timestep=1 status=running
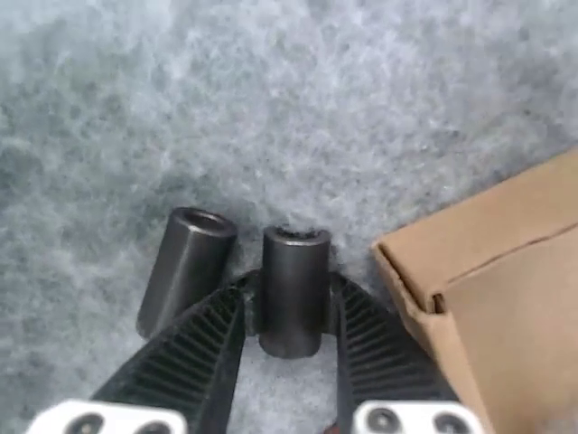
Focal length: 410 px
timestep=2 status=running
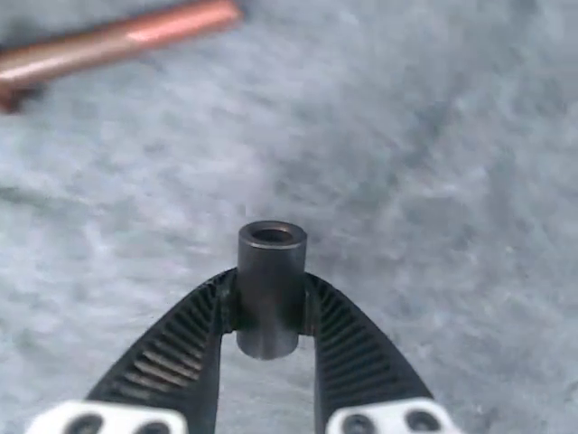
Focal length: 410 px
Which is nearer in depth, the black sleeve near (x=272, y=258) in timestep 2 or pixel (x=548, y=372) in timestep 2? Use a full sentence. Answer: For the black sleeve near (x=272, y=258) in timestep 2 versus pixel (x=548, y=372) in timestep 2, closer to the camera is the black sleeve near (x=272, y=258) in timestep 2.
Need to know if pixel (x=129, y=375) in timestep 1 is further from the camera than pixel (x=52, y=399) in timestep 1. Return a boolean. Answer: false
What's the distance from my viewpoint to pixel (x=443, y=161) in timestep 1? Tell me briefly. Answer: The camera is separated from pixel (x=443, y=161) in timestep 1 by 111mm.
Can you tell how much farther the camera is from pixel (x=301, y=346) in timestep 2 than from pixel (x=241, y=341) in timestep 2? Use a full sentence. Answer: Taking pixel (x=241, y=341) in timestep 2 as the reference, pixel (x=301, y=346) in timestep 2 is farther away by 29mm.
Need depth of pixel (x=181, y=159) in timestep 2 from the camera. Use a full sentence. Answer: Seen from the camera, pixel (x=181, y=159) in timestep 2 lies at a depth of 129mm.
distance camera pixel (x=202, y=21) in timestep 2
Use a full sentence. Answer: The picture puts pixel (x=202, y=21) in timestep 2 at a depth of 111mm.
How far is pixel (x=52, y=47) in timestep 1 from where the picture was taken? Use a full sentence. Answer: Relative to the camera, pixel (x=52, y=47) in timestep 1 sits at a depth of 99mm.
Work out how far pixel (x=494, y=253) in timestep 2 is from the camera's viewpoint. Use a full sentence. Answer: Judging by eye, pixel (x=494, y=253) in timestep 2 is 136mm from the camera.
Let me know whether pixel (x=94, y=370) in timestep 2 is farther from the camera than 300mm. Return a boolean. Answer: false
